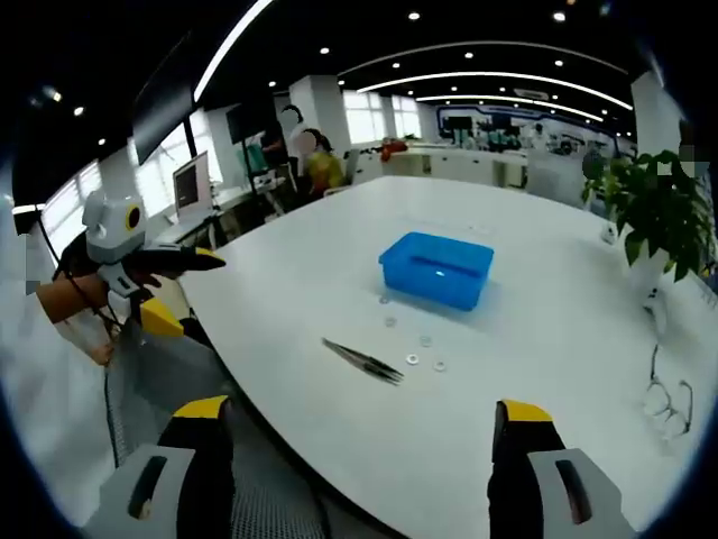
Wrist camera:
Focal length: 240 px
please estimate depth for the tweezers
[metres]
~0.286 m.
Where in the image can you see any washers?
(x=414, y=359)
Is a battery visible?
Nope.
